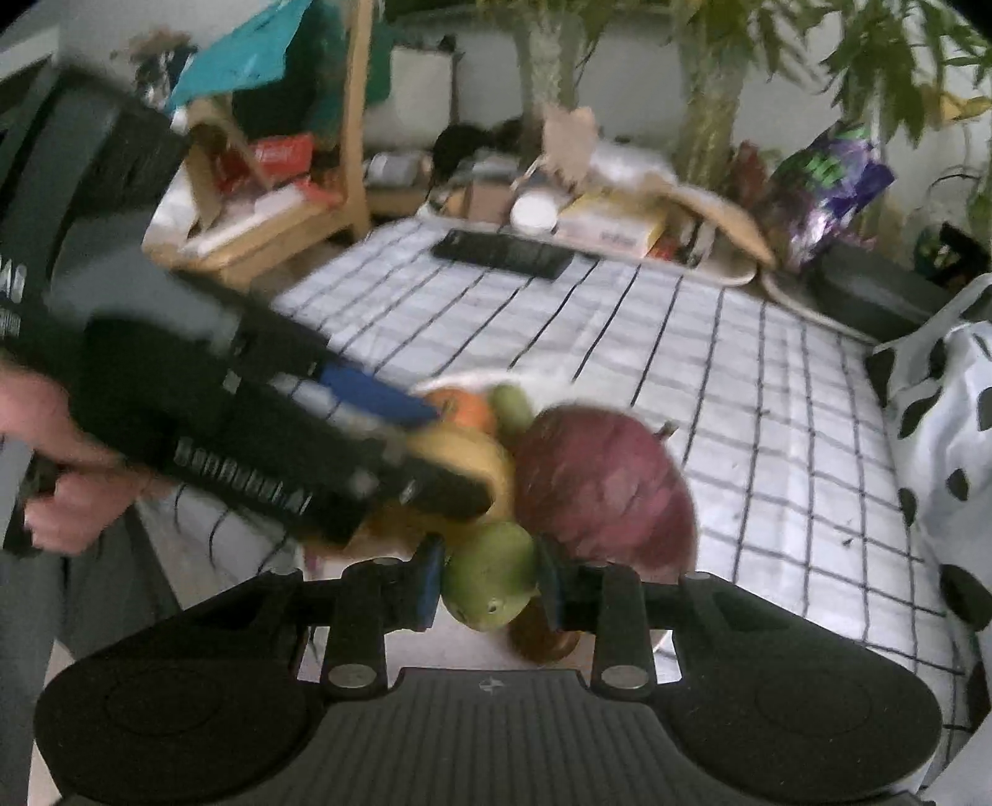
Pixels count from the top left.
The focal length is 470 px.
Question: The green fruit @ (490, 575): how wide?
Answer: Just about 0.032 meters.

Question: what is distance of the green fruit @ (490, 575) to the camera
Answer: 0.125 meters from the camera.

